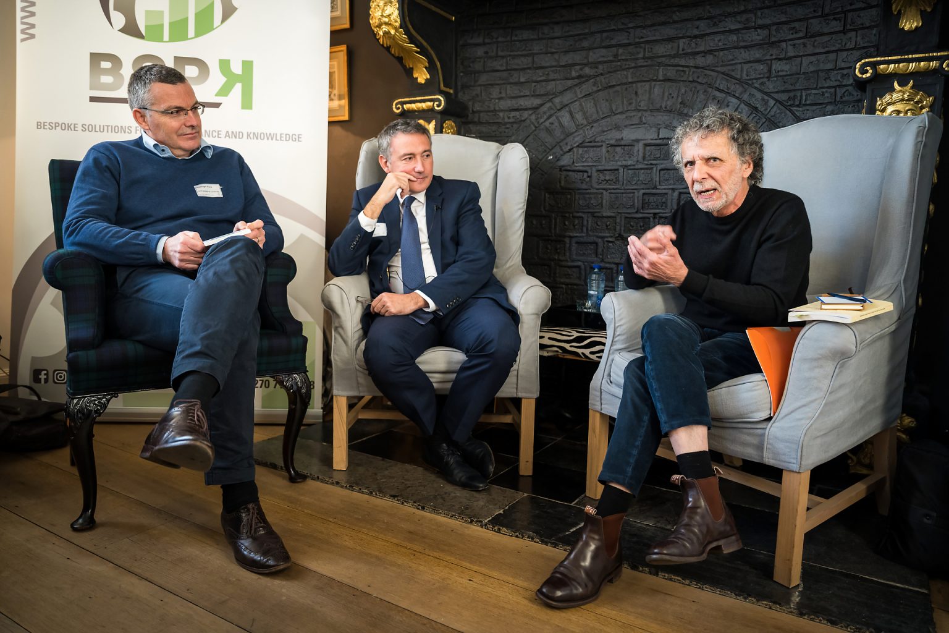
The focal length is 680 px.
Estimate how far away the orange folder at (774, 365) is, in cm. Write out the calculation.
Endpoints: (771, 326), (773, 415)
True size ~ 21.0 cm
Apparent size = sqrt((773 - 771)**2 + (415 - 326)**2) = 89 px
Depth = focal length * true size / apparent size = 680 * 21.0 / 89 = 160.4 cm
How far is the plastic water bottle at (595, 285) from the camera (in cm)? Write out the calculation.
Endpoints: (598, 263), (594, 312)
True size ~ 20.6 cm
Apparent size = sqrt((598 - 594)**2 + (312 - 263)**2) = 49 px
Depth = focal length * true size / apparent size = 680 * 20.6 / 49 = 285.9 cm
